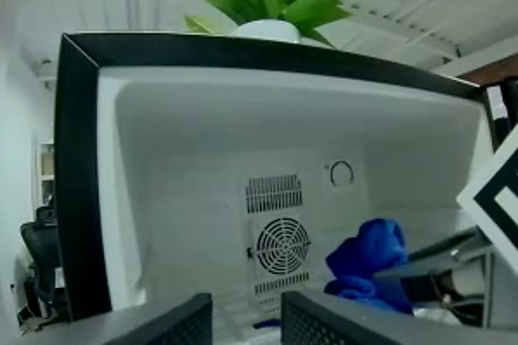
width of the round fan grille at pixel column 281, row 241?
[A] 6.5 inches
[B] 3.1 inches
[B]
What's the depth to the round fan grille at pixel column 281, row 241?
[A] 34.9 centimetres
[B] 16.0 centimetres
[A]
